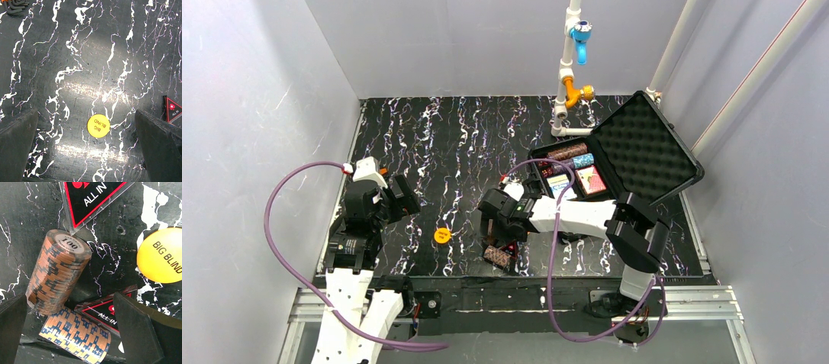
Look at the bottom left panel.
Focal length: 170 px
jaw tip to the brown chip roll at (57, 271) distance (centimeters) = 3.3
